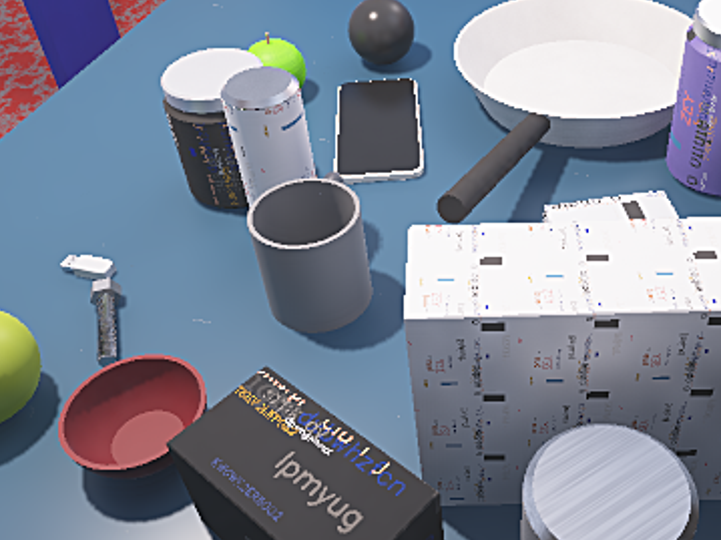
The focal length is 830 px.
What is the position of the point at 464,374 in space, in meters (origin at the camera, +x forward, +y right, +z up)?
(0.390, 0.050, -0.049)

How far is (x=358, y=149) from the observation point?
0.727 meters

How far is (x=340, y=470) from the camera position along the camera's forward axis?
1.334 feet

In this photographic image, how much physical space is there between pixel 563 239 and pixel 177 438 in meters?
0.218

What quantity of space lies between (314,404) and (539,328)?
0.134 m

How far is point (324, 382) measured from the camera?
548 millimetres

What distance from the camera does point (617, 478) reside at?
1.129 ft

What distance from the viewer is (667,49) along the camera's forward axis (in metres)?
0.785

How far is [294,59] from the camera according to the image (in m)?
0.784

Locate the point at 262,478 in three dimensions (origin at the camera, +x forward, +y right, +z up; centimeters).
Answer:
(40.9, -4.7, -10.1)

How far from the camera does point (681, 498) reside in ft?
1.093

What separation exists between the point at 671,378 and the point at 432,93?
0.480 meters

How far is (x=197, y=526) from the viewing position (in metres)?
0.482
